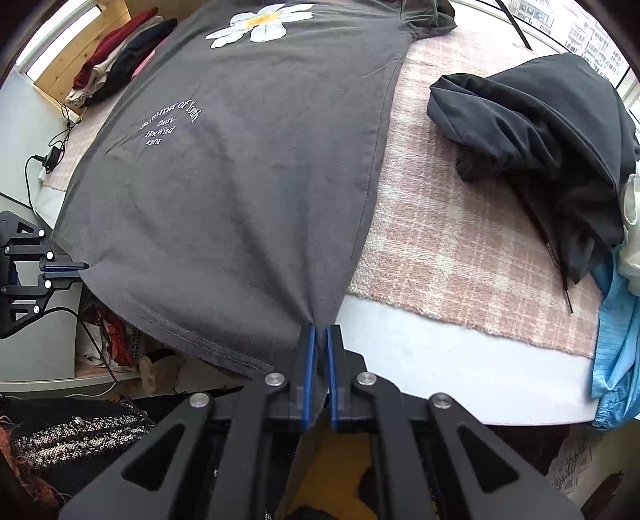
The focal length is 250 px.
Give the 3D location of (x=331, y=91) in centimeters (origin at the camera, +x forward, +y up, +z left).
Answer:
(18.1, 15.7, -1.0)

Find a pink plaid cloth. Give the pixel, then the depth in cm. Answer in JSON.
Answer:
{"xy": [460, 240], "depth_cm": 14.4}

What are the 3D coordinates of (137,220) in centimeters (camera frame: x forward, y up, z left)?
(18.2, 4.3, 17.2)

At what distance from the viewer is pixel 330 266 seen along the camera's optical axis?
0.466ft

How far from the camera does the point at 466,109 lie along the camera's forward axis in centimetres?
11.2

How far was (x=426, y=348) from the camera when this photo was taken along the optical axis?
0.444ft

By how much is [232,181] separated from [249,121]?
2.62 inches

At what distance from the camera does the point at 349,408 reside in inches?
2.70

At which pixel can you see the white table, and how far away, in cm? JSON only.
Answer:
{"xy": [440, 360], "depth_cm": 13.2}

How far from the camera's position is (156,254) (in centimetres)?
16.9

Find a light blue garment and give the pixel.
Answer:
(616, 340)

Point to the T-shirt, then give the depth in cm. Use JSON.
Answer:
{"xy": [240, 180], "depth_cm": 17.0}

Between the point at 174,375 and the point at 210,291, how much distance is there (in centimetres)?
116.3

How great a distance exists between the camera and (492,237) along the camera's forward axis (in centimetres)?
14.0

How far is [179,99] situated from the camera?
21.9 cm

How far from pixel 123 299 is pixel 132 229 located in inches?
2.75

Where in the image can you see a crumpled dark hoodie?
(540, 132)

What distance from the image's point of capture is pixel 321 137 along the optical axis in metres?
0.170

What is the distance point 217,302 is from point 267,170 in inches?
3.95

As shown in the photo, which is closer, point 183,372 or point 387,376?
point 387,376

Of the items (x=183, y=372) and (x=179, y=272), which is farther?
(x=183, y=372)

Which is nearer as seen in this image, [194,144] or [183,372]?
[194,144]
